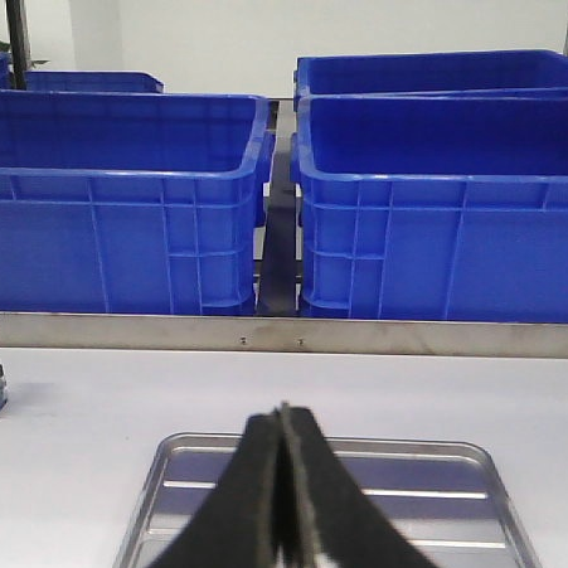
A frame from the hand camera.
Query: Would the fingertips move past the silver tray at [440, 491] with the gripper advancing 10 centimetres? Return a boolean.
Result: False
Query: If the camera stays put, does the silver tray at [440, 491] need to go right or left to end up horizontally centred?
Result: Left.
